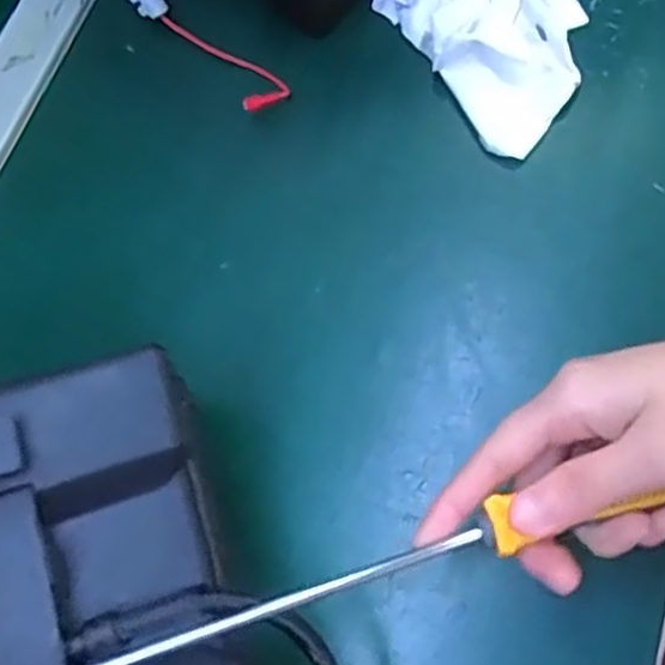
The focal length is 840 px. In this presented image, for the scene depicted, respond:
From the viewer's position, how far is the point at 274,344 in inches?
17.07

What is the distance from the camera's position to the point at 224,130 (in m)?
0.48

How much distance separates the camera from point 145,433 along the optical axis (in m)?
0.34

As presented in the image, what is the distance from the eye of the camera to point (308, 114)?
469 millimetres

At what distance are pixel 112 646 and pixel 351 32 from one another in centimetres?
32.7

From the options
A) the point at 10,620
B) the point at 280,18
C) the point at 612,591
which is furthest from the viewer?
the point at 280,18

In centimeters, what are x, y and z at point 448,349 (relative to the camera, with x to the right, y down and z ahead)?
(5.9, 0.8, 41.9)

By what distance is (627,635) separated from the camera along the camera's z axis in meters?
0.36

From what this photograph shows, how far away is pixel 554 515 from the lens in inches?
12.00

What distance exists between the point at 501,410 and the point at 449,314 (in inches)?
2.11

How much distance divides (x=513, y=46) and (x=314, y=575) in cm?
29.1

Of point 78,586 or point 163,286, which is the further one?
point 163,286

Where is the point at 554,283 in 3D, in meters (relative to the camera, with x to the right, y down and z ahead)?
(0.113, -0.025, 0.416)

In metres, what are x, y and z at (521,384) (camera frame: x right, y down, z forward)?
(0.094, 0.025, 0.410)

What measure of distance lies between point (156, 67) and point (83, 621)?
0.30m

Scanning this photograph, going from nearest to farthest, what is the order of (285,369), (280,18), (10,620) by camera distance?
(10,620) → (285,369) → (280,18)

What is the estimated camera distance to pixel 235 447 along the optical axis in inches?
16.67

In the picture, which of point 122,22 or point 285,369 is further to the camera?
point 122,22

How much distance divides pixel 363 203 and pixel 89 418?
0.604 feet

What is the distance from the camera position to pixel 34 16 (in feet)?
1.71

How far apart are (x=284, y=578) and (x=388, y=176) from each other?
0.20 meters

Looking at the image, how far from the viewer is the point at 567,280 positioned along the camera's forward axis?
41.5cm

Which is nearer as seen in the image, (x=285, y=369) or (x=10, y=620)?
(x=10, y=620)
